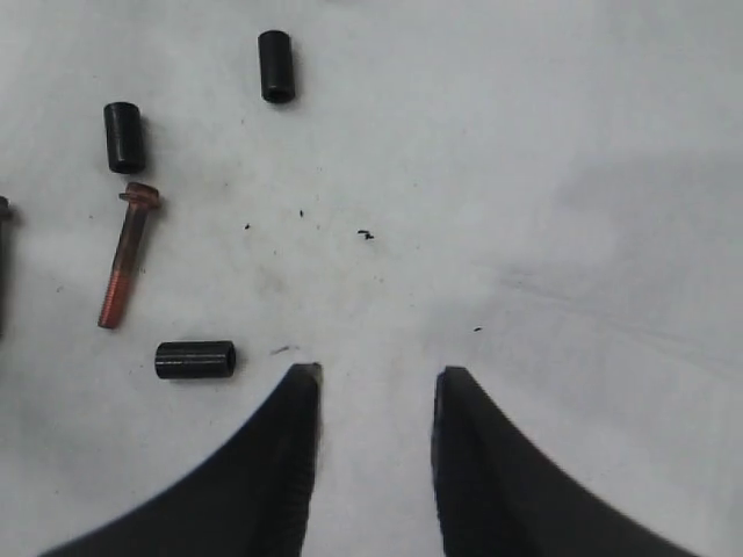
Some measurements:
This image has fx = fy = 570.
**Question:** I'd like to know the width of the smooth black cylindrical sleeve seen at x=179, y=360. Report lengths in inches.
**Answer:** 0.7

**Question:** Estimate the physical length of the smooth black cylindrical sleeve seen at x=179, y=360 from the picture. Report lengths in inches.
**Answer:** 1.4

